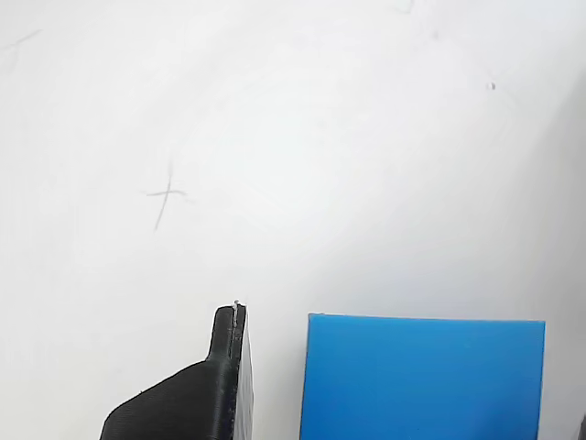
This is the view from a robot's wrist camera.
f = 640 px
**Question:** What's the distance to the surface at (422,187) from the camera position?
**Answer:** 16.1 cm

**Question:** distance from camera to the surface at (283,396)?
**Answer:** 14.7 cm

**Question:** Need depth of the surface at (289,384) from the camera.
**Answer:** 14.8 cm

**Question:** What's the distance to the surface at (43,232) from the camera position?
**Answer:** 16.5 cm

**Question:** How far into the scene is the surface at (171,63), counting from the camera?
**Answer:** 17.7 cm

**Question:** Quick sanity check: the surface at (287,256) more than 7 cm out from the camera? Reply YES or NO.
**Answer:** YES

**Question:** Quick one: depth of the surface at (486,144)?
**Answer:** 16.3 cm

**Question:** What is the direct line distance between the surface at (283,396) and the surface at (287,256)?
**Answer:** 3.5 cm

